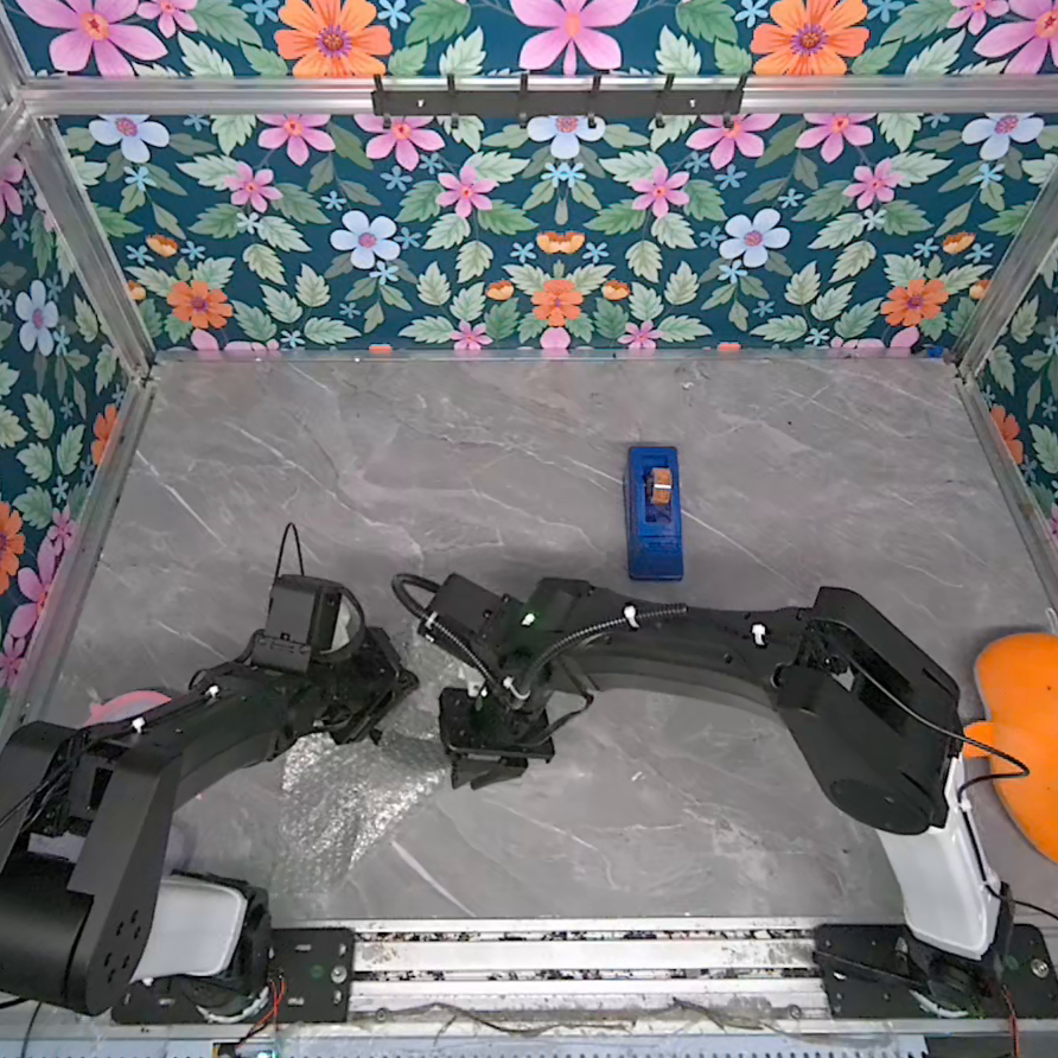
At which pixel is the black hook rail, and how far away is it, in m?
(524, 101), 0.936 m
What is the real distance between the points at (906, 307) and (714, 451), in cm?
35.9
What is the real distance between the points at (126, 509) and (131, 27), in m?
0.549
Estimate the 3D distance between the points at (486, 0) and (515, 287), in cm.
38.5
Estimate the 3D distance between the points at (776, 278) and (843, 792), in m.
0.798
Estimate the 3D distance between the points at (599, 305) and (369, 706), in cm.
63.2
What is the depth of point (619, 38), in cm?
91.9
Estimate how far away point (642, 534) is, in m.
0.992
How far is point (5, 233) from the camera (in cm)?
96.2
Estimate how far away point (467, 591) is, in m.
0.725
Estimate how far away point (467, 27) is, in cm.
90.7
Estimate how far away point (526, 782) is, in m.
0.864
